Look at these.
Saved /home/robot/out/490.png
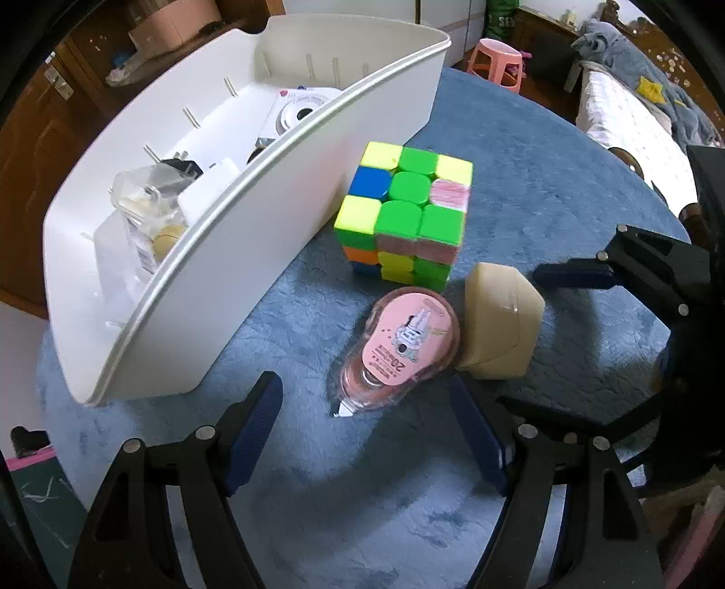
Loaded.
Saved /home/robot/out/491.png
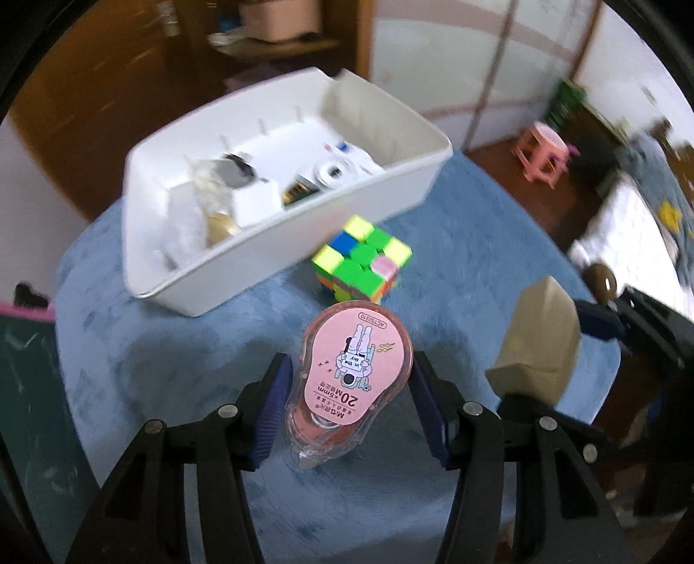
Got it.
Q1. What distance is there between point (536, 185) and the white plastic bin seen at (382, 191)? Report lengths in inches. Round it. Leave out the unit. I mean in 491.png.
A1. 64

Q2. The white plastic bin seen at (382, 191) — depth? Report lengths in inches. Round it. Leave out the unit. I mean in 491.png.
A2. 9

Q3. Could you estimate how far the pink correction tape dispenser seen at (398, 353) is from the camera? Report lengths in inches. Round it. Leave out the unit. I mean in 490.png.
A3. 5

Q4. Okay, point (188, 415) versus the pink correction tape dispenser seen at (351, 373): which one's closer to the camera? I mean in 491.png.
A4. pink correction tape dispenser seen at (351, 373)

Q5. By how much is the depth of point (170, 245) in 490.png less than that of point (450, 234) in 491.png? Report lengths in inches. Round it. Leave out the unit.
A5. 6

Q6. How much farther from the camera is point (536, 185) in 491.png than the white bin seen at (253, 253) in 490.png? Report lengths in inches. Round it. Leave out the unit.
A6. 44

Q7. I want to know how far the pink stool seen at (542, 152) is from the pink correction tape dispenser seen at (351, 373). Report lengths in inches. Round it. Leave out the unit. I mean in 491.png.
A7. 66

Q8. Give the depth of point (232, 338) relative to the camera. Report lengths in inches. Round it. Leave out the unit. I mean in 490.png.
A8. 6

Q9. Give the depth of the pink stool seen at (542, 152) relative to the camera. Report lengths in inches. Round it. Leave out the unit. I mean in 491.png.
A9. 42

